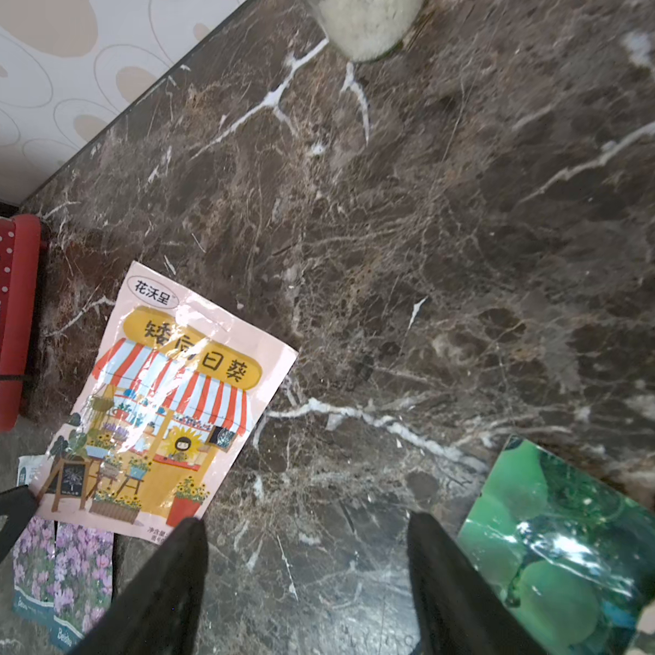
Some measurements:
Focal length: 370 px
Q: If the camera pans left, does the pink-orange shopfront seed packet @ (189, 371) leave the frame later or earlier than whatever is at the centre right now?
A: later
Q: Would taping a card over the left half of the image leave the pink-orange shopfront seed packet @ (189, 371) mostly uncovered?
A: no
Q: Relative to the glossy green gourd-print seed packet @ (571, 551), does the pink-orange shopfront seed packet @ (189, 371) belong to the foreground or the background of the shot?
A: the background
Q: In a depth image where larger numbers mean farther from the camera, which would have the smaller value, the glossy green gourd-print seed packet @ (571, 551) or the pink-orange shopfront seed packet @ (189, 371)?
A: the glossy green gourd-print seed packet
Q: If the frame stays fixed, which way must the picture move to put the glossy green gourd-print seed packet @ (571, 551) in the centre, right or left?
A: left
